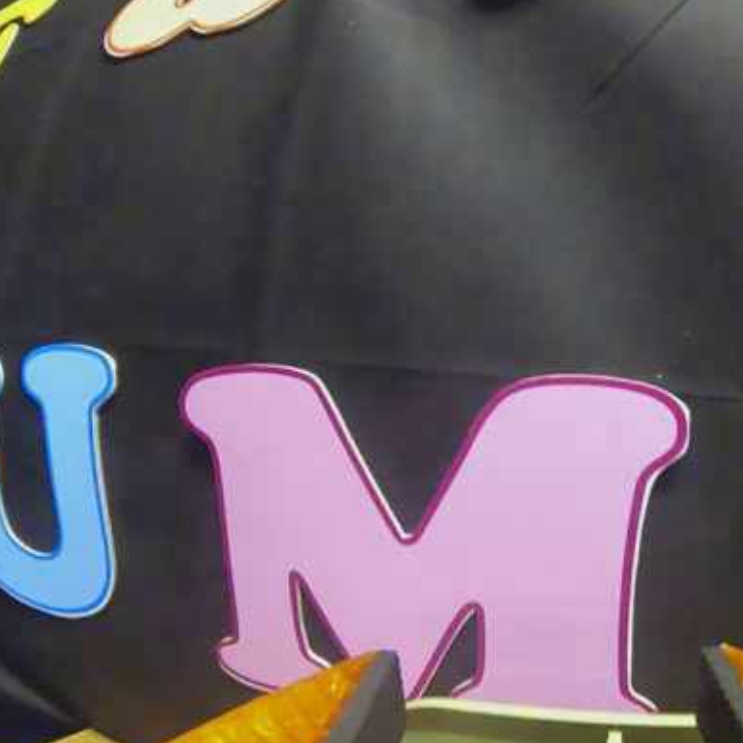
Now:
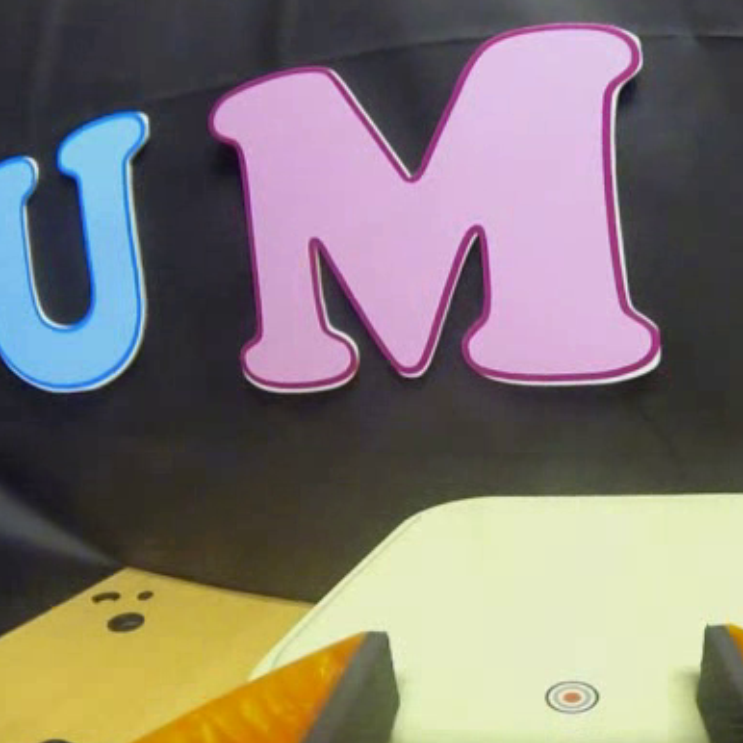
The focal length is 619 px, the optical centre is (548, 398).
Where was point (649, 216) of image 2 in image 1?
[665, 611]
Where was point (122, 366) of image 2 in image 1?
[91, 610]
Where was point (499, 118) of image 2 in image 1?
[512, 490]
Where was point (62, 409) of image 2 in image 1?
[32, 615]
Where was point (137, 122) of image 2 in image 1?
[105, 365]
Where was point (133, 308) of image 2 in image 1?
[102, 566]
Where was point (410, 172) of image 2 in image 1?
[404, 532]
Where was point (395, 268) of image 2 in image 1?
[382, 621]
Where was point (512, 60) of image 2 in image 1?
[536, 418]
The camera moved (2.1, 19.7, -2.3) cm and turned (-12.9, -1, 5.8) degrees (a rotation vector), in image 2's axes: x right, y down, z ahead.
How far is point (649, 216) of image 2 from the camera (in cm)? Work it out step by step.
In image 1: (665, 611)
Lens distortion: too large to triangulate
Estimated depth: about 39.8 cm
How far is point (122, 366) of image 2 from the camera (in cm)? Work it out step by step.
In image 1: (91, 610)
Lens distortion: too large to triangulate
Estimated depth: about 49.9 cm
